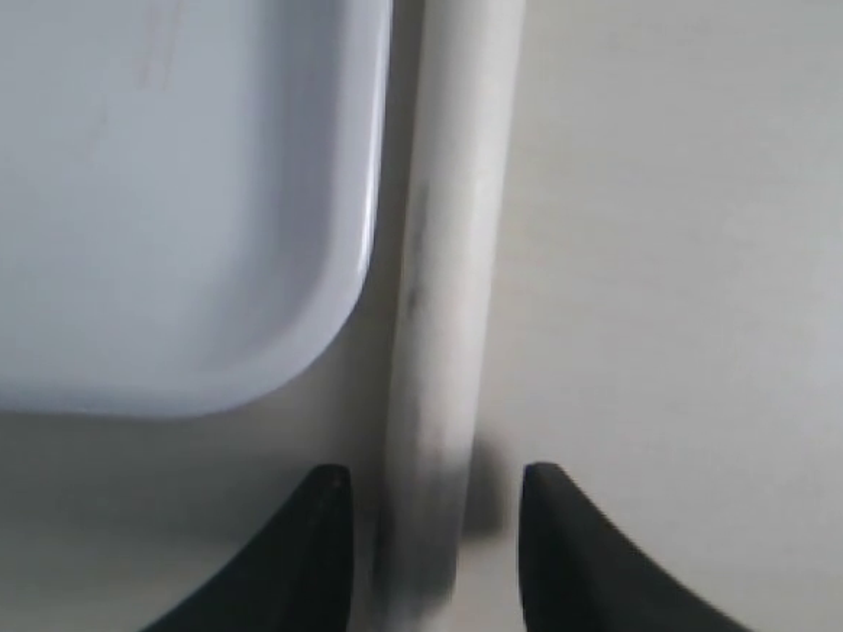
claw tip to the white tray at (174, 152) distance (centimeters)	7
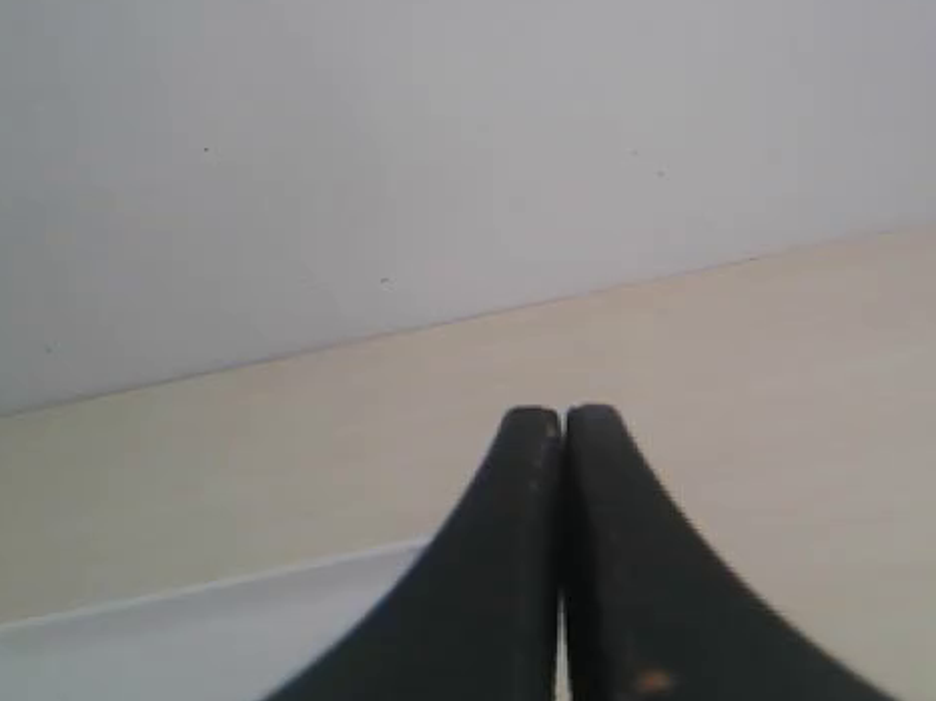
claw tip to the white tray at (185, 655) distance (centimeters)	40
